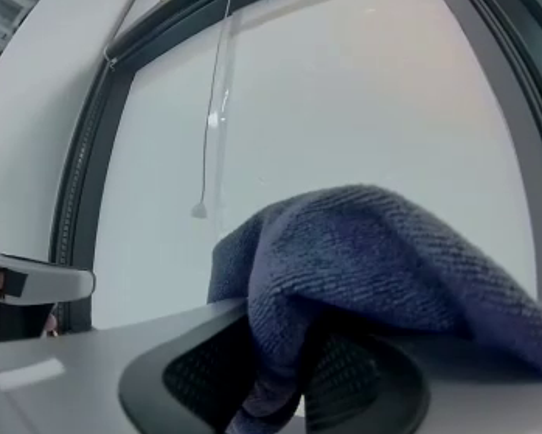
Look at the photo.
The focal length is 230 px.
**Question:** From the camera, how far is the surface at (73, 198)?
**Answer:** I'd estimate 18.8 inches.

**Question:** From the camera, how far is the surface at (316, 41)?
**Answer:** I'd estimate 12.2 inches.

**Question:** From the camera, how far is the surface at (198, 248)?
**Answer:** I'd estimate 13.8 inches.

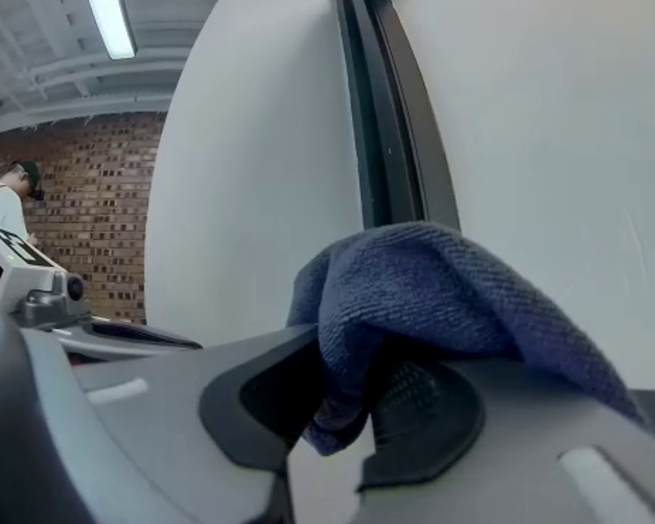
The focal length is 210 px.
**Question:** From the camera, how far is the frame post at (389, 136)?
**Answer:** I'd estimate 9.1 inches.

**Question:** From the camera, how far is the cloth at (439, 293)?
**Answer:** I'd estimate 3.0 inches.

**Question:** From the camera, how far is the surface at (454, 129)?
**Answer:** I'd estimate 8.6 inches.

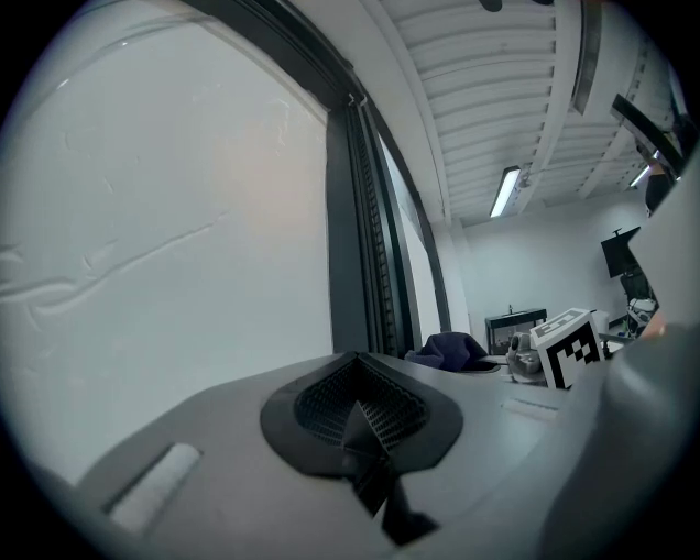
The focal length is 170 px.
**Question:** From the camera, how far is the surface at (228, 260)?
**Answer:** I'd estimate 4.9 inches.

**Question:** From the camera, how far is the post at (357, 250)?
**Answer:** I'd estimate 8.6 inches.

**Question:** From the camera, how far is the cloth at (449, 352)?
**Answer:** I'd estimate 6.4 inches.

